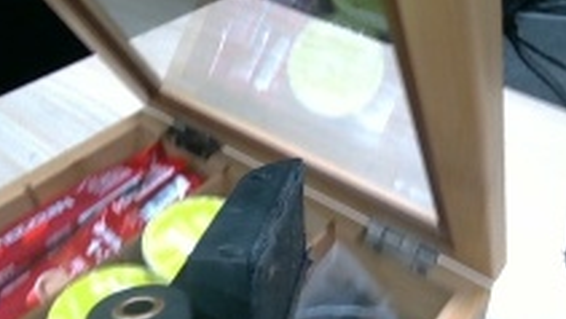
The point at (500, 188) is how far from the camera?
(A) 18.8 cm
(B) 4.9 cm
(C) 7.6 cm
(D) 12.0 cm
A

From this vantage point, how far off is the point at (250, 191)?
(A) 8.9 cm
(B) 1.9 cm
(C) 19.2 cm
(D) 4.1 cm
A

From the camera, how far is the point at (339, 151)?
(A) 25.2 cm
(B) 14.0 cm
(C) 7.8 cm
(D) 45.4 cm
A

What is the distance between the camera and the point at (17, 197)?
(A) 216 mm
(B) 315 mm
B

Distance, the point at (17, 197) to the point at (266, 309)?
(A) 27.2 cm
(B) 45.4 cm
A

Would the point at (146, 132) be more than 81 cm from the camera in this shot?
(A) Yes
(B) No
B

